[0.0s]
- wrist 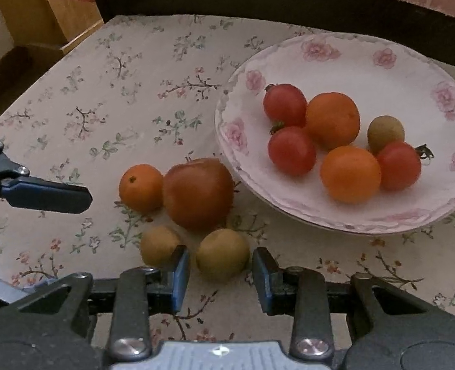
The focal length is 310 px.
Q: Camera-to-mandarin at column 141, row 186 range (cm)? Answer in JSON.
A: {"value_cm": 19.3}
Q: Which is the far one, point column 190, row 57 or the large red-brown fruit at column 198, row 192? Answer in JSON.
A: {"value": "point column 190, row 57"}
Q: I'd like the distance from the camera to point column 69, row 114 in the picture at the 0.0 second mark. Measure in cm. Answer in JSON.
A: {"value_cm": 29.1}
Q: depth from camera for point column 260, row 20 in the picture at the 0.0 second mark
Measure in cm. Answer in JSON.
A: {"value_cm": 32.2}
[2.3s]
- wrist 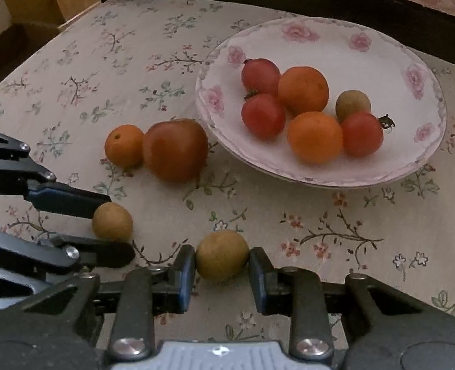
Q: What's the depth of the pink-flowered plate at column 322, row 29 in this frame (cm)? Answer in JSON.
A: {"value_cm": 25.2}
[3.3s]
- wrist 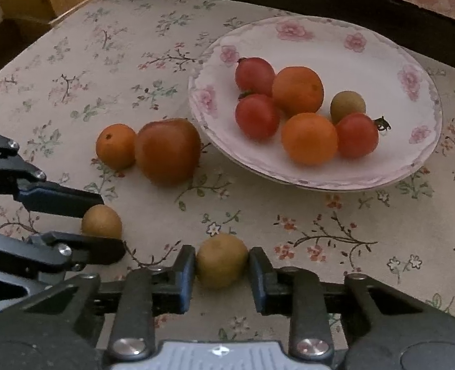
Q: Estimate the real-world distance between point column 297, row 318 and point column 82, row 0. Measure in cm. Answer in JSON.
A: {"value_cm": 97.4}
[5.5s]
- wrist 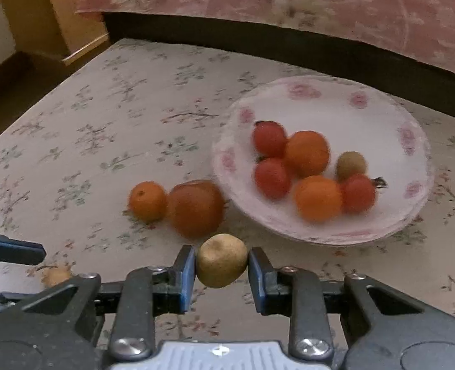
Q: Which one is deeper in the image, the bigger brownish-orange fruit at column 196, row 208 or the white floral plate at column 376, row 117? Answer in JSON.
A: {"value": "white floral plate"}
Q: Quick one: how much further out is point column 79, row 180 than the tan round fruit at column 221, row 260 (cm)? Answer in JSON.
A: {"value_cm": 14.6}
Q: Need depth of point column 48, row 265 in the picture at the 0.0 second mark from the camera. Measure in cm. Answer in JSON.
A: {"value_cm": 19.5}
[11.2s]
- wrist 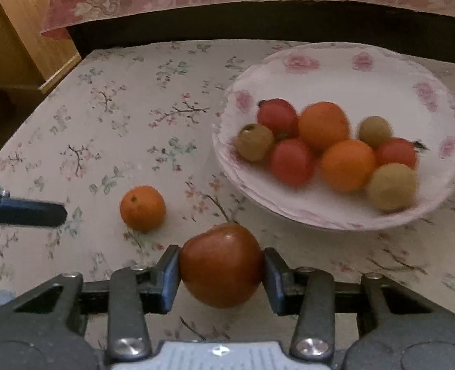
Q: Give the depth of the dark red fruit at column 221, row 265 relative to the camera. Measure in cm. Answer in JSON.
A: {"value_cm": 12.6}
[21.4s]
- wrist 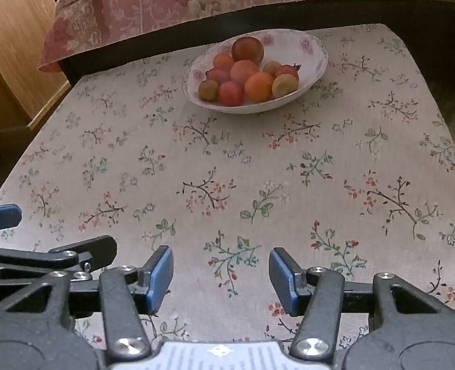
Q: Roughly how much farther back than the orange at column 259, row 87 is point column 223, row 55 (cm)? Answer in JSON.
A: {"value_cm": 6.2}
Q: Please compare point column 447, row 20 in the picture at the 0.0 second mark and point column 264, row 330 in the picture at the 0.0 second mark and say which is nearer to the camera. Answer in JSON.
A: {"value": "point column 264, row 330 in the picture at the 0.0 second mark"}
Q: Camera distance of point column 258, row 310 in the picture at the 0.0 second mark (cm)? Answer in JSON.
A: {"value_cm": 15.9}
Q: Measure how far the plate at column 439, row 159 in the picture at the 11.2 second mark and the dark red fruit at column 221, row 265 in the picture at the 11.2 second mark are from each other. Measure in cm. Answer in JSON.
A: {"value_cm": 15.9}
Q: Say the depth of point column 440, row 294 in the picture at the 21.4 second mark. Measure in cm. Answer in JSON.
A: {"value_cm": 17.2}
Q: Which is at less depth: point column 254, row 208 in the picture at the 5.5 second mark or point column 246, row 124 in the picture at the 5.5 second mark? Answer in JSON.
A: {"value": "point column 254, row 208 in the picture at the 5.5 second mark"}
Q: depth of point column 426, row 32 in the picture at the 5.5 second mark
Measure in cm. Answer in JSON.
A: {"value_cm": 24.0}
